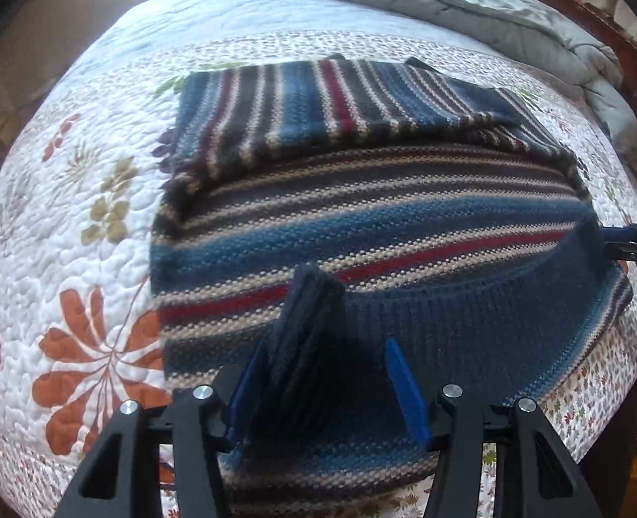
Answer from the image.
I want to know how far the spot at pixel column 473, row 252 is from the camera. approx. 7.1 in
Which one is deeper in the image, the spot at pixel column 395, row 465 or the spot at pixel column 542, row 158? the spot at pixel column 542, row 158
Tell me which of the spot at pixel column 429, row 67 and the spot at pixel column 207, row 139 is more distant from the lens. the spot at pixel column 429, row 67
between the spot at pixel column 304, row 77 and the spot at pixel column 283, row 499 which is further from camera the spot at pixel column 304, row 77
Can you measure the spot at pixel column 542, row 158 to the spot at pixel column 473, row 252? approx. 8.6 in
